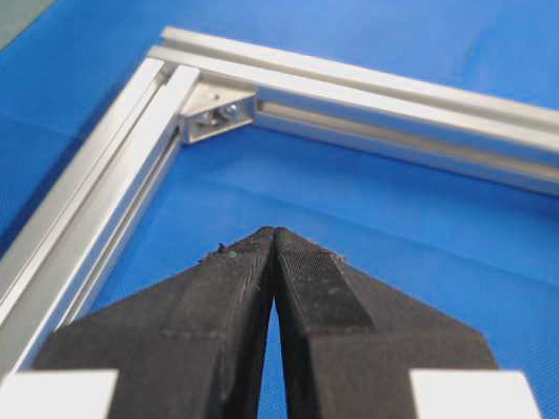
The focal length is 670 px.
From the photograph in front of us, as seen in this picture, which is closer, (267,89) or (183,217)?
(183,217)

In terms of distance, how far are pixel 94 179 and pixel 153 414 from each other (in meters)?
0.23

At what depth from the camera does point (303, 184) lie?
1.047ft

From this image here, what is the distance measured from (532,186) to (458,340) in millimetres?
269

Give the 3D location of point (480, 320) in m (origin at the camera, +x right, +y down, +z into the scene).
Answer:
(0.082, 0.045, 0.275)

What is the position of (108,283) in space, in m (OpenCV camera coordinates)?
(-0.070, 0.030, 0.272)

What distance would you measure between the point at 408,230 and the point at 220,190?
0.09 m

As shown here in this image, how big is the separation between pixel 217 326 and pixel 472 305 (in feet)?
0.71

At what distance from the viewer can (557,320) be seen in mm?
279

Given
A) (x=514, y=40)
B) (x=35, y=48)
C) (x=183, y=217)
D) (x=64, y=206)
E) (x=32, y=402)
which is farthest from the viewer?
(x=514, y=40)

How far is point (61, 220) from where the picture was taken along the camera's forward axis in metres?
0.27

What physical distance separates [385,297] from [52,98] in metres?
0.29

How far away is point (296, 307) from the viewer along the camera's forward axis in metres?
0.09

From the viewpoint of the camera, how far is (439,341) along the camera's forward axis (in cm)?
7.7

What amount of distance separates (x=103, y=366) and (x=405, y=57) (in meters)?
0.35

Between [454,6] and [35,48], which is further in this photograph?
[454,6]

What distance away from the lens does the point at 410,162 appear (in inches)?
13.20

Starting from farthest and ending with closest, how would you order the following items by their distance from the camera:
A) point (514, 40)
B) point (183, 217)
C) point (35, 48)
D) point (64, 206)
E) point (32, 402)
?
point (514, 40) > point (35, 48) > point (183, 217) > point (64, 206) > point (32, 402)

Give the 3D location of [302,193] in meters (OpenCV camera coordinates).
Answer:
(0.011, -0.007, 0.315)

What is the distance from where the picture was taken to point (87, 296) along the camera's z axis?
25.9 centimetres

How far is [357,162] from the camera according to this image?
0.33 meters

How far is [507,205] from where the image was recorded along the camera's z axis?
0.32 m
